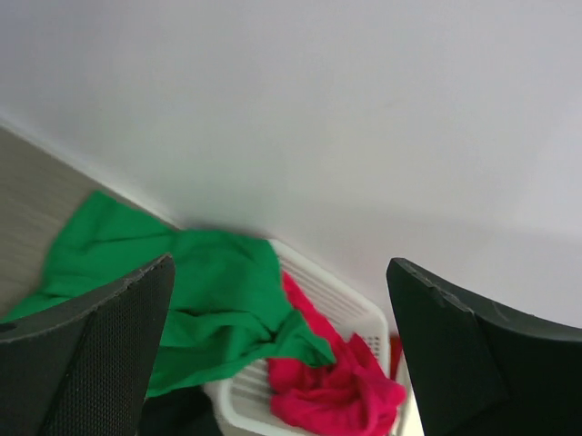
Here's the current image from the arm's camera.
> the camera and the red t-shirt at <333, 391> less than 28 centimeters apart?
No.
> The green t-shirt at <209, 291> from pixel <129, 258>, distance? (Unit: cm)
About 11.4 centimeters.
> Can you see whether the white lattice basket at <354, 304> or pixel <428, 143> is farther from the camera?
The white lattice basket at <354, 304>.
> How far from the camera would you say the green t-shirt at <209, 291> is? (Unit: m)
About 0.487 meters.
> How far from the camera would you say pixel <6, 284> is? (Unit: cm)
About 38.8 centimeters.
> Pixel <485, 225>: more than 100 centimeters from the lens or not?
No.
